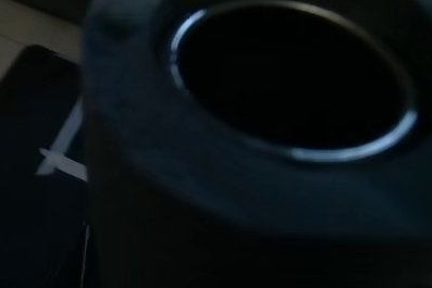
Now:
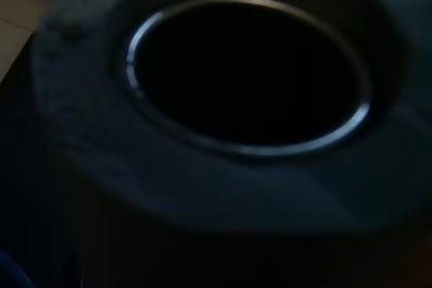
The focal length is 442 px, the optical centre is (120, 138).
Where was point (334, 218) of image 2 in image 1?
on the gripper
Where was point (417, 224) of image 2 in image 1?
on the gripper
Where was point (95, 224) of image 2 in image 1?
on the gripper
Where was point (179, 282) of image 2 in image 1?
on the gripper
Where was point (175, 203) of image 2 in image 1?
on the gripper
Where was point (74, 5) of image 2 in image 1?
on the gripper
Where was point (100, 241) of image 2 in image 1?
on the gripper
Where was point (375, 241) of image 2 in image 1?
on the gripper
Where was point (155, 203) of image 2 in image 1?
on the gripper
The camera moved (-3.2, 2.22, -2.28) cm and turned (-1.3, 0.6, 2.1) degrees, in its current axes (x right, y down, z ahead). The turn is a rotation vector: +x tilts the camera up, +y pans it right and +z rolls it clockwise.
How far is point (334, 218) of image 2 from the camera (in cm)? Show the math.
In image 1: it moves with the camera, so can't triangulate
Depth ≈ 3.6 cm
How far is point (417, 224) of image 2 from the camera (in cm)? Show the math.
In image 1: it moves with the camera, so can't triangulate
Depth ≈ 3.7 cm
